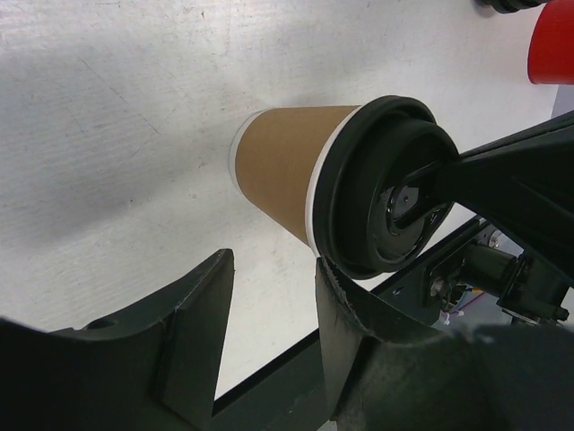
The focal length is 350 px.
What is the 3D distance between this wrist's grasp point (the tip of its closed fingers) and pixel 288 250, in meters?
0.134

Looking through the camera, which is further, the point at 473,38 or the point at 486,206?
the point at 473,38

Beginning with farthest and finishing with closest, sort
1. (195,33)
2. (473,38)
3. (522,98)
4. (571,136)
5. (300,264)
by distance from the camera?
(522,98), (473,38), (300,264), (195,33), (571,136)

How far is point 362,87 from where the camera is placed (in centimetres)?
27.7

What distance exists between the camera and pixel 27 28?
0.143 metres

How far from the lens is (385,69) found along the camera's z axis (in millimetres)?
287

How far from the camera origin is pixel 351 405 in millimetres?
70

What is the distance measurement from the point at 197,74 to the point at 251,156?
5.4 cm

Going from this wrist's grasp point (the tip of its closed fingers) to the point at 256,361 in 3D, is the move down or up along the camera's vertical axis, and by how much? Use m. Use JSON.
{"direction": "down", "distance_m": 0.104}

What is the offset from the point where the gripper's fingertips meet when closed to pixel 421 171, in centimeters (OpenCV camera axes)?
(6.6, -3.8, 0.8)

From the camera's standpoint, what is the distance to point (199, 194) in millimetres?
218

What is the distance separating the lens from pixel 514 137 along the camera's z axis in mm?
146

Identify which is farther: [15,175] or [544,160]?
[15,175]

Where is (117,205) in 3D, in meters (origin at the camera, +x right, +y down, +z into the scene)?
(-0.090, -0.008, 0.188)

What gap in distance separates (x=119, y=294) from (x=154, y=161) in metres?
0.080

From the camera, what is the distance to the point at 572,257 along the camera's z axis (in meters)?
0.129

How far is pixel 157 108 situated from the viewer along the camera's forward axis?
185mm

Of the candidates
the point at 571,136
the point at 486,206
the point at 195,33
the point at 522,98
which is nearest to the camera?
the point at 571,136

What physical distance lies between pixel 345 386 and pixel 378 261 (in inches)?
3.50

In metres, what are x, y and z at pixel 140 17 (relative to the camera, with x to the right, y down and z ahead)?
(-0.069, -0.097, 0.167)

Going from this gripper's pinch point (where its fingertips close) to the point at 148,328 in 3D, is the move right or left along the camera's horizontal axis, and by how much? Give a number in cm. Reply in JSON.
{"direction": "left", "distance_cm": 2.2}

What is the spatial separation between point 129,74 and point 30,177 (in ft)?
0.219

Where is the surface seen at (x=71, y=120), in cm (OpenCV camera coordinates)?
(-10.0, -4.6, 16.3)

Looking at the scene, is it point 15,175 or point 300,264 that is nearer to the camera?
point 15,175

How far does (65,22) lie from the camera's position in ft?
0.493

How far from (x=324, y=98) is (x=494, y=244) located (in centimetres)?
44.9

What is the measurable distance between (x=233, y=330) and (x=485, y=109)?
384 millimetres
